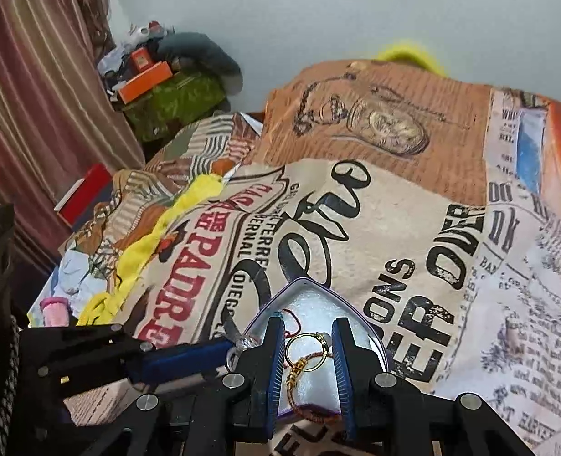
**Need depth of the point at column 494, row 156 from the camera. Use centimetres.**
33.9 centimetres

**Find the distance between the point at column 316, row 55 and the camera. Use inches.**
44.8 inches

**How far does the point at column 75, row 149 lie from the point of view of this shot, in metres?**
1.294 metres

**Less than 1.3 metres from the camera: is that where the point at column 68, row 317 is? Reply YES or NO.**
YES

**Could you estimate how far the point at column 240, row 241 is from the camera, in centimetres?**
25.6 centimetres

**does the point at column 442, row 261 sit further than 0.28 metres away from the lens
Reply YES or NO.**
NO

